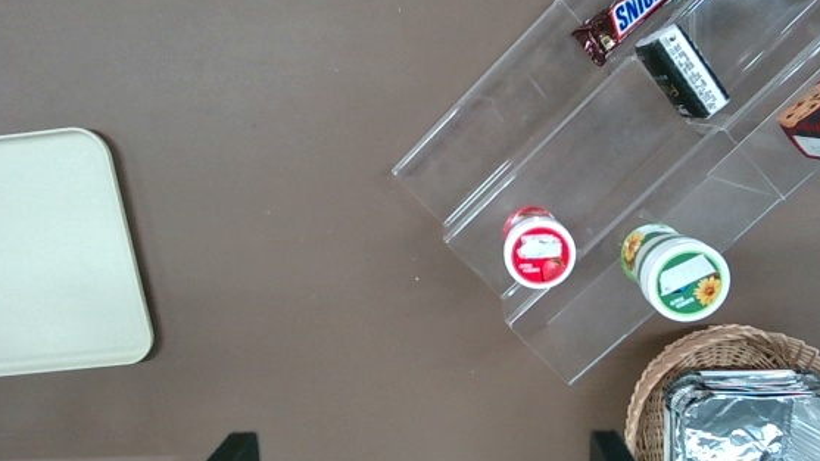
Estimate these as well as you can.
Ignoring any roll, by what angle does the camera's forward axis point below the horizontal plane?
77°.
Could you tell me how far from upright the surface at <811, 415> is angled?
57°.
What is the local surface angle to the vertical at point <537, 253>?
88°.
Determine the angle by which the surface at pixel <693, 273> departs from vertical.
88°.
